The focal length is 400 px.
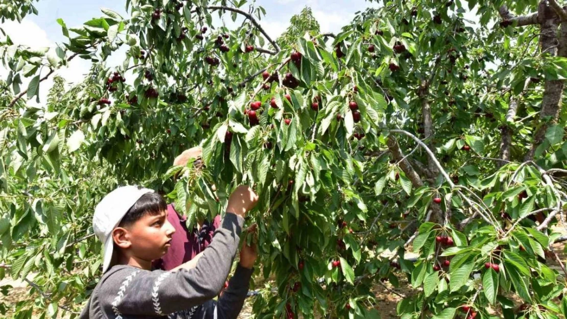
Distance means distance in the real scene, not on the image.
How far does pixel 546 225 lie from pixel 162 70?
7.96 feet

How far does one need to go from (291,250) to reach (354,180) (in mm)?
1459

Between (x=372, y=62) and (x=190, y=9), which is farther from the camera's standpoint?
(x=372, y=62)

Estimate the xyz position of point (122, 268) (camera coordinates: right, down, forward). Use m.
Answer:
(-0.51, 0.34, 1.25)

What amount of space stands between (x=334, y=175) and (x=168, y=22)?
53.5 inches

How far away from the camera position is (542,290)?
169 centimetres

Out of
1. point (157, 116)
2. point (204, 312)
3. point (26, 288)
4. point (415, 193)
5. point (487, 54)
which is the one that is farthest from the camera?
point (26, 288)

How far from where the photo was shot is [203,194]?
1271 millimetres

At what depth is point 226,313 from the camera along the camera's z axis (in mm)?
1500

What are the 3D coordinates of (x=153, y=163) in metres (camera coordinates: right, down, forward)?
(-0.98, 0.03, 2.99)

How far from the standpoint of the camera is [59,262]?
2588 mm

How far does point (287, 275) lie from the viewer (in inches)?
68.7

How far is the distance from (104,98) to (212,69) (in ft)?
3.96

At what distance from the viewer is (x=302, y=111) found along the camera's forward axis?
1.47 meters

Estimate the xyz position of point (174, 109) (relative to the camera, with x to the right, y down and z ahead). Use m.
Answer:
(-0.82, -0.38, 2.99)

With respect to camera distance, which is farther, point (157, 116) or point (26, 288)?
point (26, 288)

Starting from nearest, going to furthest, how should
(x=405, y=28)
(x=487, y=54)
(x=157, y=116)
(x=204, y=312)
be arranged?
(x=204, y=312) < (x=157, y=116) < (x=405, y=28) < (x=487, y=54)

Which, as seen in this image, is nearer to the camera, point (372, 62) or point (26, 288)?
point (372, 62)

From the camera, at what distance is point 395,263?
9.52ft

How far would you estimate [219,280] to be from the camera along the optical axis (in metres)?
1.15

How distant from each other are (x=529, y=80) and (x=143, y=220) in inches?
142

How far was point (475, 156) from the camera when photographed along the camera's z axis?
2922 mm

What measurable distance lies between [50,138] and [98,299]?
76cm
